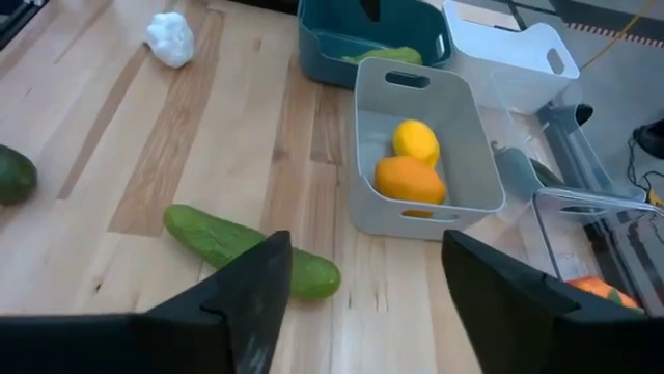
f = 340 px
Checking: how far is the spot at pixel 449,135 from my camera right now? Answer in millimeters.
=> about 430 mm
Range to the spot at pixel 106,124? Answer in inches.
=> about 14.2 in
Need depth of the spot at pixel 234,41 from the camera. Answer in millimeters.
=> about 482 mm
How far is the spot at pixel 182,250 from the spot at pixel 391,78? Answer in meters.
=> about 0.310 m
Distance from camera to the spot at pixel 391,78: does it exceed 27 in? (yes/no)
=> no
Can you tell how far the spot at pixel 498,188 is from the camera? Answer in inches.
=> about 12.9 in
